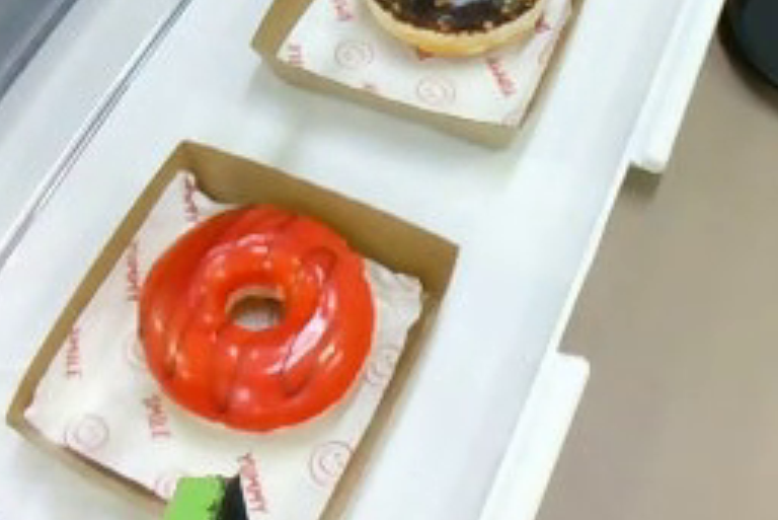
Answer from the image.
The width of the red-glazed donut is 9 cm.
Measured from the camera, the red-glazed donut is 39 cm away.
